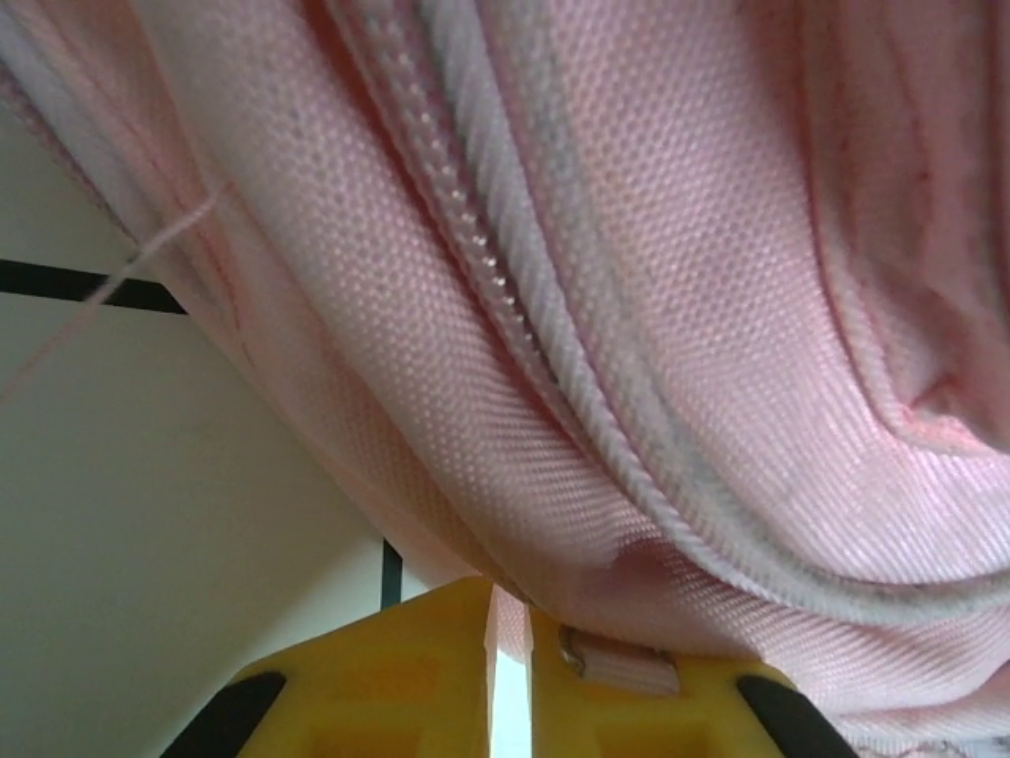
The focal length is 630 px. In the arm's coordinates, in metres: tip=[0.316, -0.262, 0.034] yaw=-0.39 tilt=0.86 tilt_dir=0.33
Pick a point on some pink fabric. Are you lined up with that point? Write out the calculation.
Pink fabric: at (843, 438)
Going straight down, the gripper lands at: (427, 581)
Gap right in the picture ≈ 0.003 m
Gap up in the picture ≈ 0.027 m
Picture right, in the arm's axes = (cos(yaw), sin(yaw)) = (cos(-0.39), sin(-0.39)) = (0.925, -0.380)
Picture up, in the arm's axes = (-sin(yaw), cos(yaw)) = (0.380, 0.925)
Move = gap right × picture right + gap up × picture up = 0.003 × (0.925, -0.380) + 0.027 × (0.380, 0.925) = (0.013, 0.024) m
Target = tip + move = (0.316, -0.262) + (0.013, 0.024) = (0.329, -0.238) m
Distance to move = √(0.013² + 0.024²) = 0.027 m
Lined up (within 0.02 m)? 0.027 ≥ 0.02, so no
